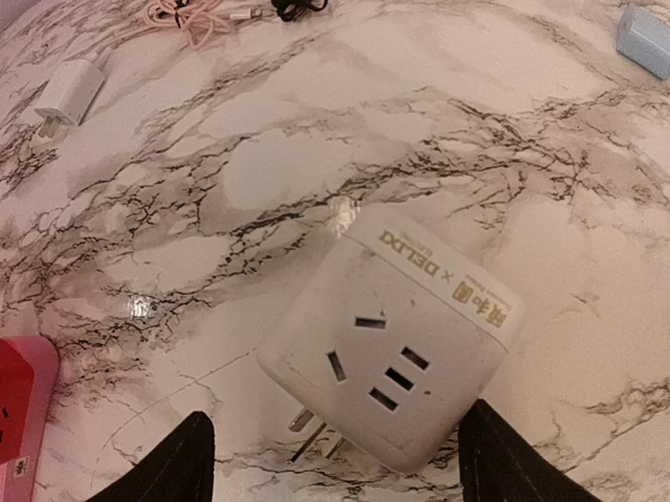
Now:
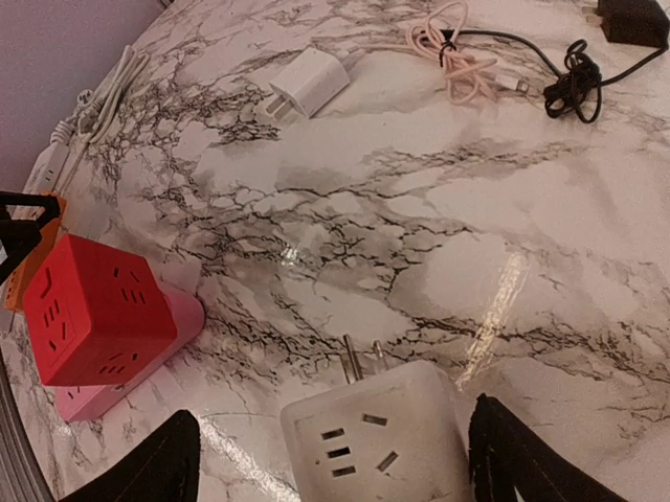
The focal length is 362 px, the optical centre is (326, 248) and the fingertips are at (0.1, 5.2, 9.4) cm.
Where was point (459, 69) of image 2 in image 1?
[189, 17]
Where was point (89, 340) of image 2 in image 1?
out of view
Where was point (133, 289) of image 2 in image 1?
out of view
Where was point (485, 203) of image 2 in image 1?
[252, 110]
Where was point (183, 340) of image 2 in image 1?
[47, 383]
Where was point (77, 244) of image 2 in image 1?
out of view
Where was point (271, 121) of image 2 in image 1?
[47, 146]
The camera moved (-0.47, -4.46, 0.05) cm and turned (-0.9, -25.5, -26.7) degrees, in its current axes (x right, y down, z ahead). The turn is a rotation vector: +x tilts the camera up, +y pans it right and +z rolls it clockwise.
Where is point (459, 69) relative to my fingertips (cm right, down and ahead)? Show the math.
In image 1: (189, 17)
Lens distortion: too large to triangulate
Estimated depth ≈ 20.2 cm
Right of the camera ≈ 8.5 cm
Down from the camera ≈ -11.5 cm
Offset = (right, down, depth) - fingertips = (8.5, -11.5, 20.2) - (0.1, 5.2, 9.4) = (8.4, -16.7, 10.8) cm
Between the fingers? no
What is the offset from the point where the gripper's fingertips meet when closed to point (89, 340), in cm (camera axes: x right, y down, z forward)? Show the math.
In image 1: out of view, so can't triangulate
Estimated depth ≈ 13.0 cm
Right of the camera ≈ -10.2 cm
Down from the camera ≈ 4.0 cm
Offset = (right, down, depth) - fingertips = (-10.2, 4.0, 13.0) - (0.1, 5.2, 9.4) = (-10.3, -1.2, 3.6) cm
Between the fingers? no
